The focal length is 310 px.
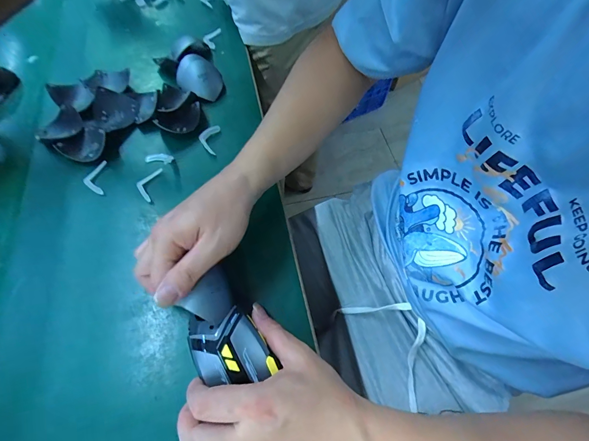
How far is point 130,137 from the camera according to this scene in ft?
1.367

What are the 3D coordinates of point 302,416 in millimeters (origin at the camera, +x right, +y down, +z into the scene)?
(6, 143, 227)

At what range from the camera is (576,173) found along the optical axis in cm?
21.1

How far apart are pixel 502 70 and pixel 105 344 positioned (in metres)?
0.416

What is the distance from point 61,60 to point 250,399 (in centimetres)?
62.3

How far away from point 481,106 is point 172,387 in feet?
1.193

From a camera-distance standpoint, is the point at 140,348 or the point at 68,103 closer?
the point at 140,348

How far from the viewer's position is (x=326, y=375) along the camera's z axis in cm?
25.6

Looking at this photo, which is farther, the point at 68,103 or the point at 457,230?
the point at 68,103

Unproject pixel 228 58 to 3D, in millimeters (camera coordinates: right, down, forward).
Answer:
(-107, -264, 505)

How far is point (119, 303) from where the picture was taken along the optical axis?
12.54 inches

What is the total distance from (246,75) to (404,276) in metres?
0.379

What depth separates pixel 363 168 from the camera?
1253 millimetres

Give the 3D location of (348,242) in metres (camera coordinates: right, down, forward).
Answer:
(0.082, 0.034, 0.476)

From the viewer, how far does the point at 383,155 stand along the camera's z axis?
1.278m

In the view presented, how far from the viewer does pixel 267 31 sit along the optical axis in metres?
0.497

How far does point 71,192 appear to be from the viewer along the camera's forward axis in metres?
0.402

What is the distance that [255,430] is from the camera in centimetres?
22.2

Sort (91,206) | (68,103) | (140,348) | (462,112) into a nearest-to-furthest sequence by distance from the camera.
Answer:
(462,112)
(140,348)
(91,206)
(68,103)

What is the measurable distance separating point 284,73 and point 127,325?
1.537 feet

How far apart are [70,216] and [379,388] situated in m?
0.451

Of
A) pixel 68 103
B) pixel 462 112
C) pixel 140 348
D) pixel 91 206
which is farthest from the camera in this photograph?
pixel 68 103

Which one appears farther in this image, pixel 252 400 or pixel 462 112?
pixel 462 112
